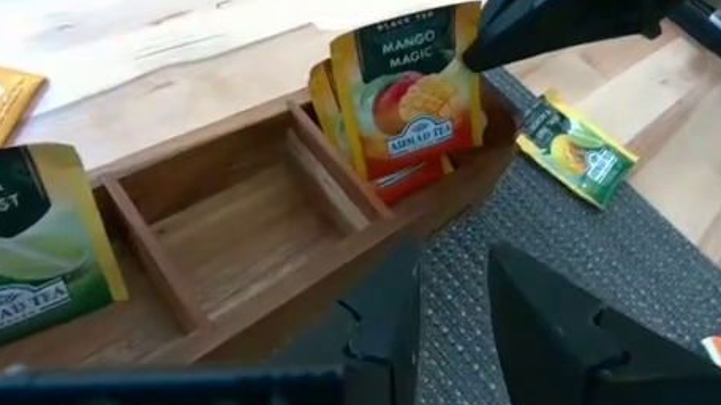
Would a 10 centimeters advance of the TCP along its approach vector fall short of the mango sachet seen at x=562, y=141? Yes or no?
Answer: yes
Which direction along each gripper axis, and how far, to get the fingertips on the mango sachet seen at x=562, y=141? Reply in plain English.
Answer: Shift 8 centimeters to the right, 4 centimeters down and 22 centimeters forward.
